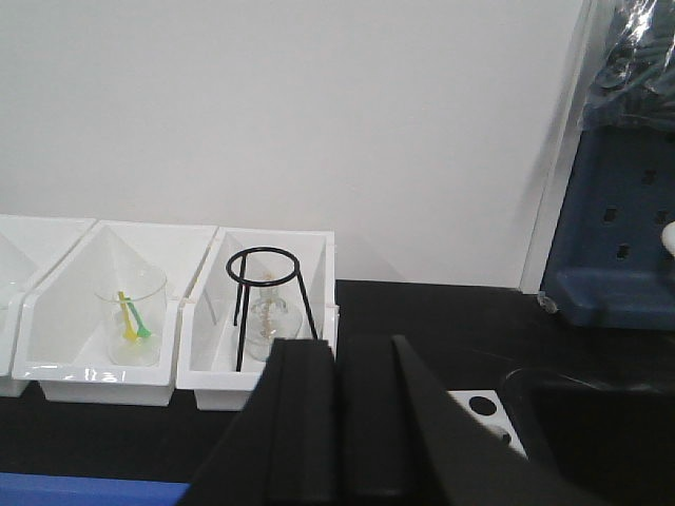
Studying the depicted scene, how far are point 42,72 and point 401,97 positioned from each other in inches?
18.04

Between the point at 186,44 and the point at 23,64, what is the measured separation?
0.21 m

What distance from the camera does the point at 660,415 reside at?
1.975 ft

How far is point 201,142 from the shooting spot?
702mm

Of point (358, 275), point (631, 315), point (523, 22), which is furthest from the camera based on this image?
point (358, 275)

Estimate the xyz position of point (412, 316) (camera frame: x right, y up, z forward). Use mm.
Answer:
(105, -111, 727)

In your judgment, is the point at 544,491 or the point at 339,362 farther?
the point at 339,362

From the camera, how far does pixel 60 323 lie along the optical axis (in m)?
0.58

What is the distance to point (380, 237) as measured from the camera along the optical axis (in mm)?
769

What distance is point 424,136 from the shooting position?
69.9 centimetres

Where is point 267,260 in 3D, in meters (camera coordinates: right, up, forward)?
(-0.086, -0.028, 0.630)

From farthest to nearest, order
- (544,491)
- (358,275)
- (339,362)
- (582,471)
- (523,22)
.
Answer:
(358,275) > (523,22) > (582,471) > (339,362) > (544,491)

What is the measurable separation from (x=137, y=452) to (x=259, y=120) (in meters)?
0.42

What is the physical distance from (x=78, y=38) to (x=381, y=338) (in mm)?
680

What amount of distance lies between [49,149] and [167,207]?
0.17 meters

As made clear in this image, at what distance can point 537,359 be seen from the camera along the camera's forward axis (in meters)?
0.66

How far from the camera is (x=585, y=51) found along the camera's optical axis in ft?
2.09

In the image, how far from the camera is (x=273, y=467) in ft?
0.24

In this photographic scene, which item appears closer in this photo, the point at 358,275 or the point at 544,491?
the point at 544,491

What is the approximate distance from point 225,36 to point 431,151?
1.002 feet

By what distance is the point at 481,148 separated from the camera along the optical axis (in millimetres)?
707

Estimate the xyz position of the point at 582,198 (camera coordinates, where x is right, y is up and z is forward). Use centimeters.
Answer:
(33.3, 5.4, 70.9)
